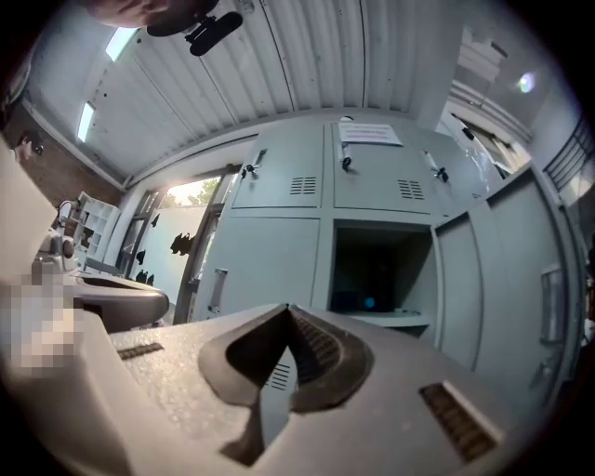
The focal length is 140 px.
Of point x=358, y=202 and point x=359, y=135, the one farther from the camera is point x=359, y=135.
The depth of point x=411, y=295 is 325 mm.
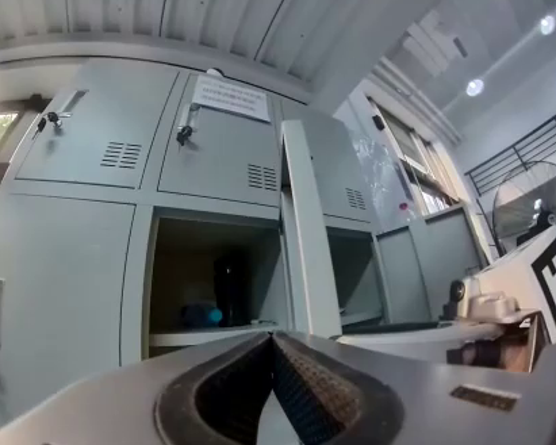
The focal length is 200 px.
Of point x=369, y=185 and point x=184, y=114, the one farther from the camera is point x=369, y=185.
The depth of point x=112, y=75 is 383 mm.
